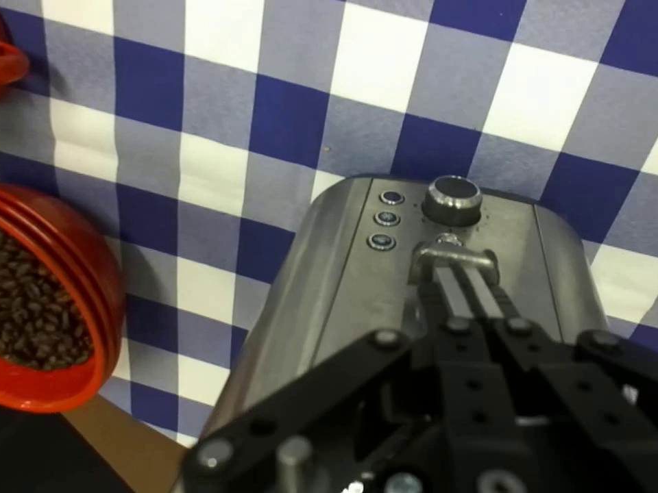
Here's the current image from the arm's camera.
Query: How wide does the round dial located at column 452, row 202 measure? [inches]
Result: It's about 1.0 in across.
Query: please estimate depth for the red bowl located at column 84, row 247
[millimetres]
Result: Looks like 285 mm.
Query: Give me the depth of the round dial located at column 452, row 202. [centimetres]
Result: Looks like 21.9 cm.
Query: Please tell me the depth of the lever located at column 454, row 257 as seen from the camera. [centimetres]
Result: The camera is 18.4 cm from the lever located at column 454, row 257.
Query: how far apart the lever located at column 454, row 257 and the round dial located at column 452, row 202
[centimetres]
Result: They're about 4.2 cm apart.
